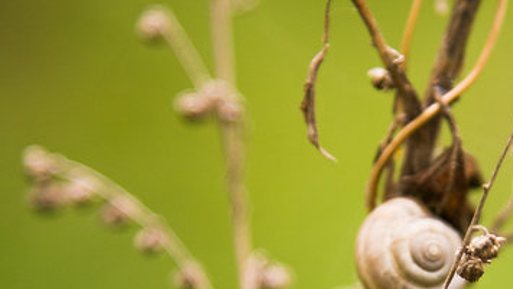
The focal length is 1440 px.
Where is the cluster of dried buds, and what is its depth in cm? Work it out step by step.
Location: (87, 192)
Edges: (22, 162), (165, 239)
Apparent size = sqrt((165 - 22)^2 + (239 - 162)^2) = 162 px
True size ≈ 2.4 cm
Depth = focal length * true size / apparent size = 1440 * 2.4 / 162 = 21.3 cm
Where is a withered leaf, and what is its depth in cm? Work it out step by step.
Location: (311, 103)
Edges: (315, 54), (325, 158)
Apparent size = sqrt((325 - 315)^2 + (158 - 54)^2) = 104 px
True size ≈ 1.2 cm
Depth = focal length * true size / apparent size = 1440 * 1.2 / 104 = 16.6 cm
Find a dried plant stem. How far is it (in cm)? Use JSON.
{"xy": [233, 130], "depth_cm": 21.3}
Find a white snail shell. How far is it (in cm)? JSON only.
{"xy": [406, 256], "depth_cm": 15.8}
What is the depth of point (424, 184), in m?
0.17
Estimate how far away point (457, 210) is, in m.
0.17
